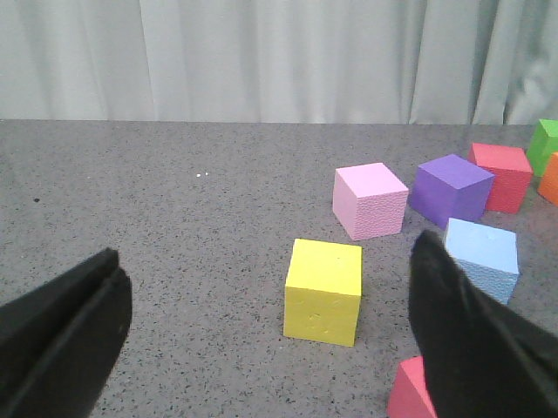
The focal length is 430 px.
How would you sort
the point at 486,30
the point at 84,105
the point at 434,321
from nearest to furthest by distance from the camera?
the point at 434,321 → the point at 486,30 → the point at 84,105

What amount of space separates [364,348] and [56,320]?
32.9 centimetres

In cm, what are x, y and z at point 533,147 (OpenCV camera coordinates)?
(36.7, -6.1, 62.4)

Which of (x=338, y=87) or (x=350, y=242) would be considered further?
(x=338, y=87)

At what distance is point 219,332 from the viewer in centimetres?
37.6

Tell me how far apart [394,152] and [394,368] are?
381 mm

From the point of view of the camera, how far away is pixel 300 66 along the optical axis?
0.705 m

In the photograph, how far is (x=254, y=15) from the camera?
0.664 metres

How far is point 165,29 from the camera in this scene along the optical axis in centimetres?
66.3

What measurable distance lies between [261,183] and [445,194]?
233 millimetres

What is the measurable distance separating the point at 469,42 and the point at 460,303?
69.2 cm

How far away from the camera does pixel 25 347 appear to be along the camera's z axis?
6.5 centimetres

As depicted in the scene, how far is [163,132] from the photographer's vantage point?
2.341 ft

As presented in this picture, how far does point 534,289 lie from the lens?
0.421 m

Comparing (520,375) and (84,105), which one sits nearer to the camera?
(520,375)

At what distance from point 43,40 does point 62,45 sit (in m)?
0.031

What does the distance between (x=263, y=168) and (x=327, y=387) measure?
343mm

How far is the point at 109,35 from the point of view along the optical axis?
2.211ft

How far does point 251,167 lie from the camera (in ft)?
2.029

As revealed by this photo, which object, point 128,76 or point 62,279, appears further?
point 128,76

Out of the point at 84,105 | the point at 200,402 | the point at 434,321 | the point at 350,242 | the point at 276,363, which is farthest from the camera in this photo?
the point at 84,105

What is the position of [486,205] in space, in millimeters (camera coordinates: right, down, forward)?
(253, 19, 529)

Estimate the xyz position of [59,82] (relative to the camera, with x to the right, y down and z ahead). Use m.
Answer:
(-0.368, -0.180, 0.722)
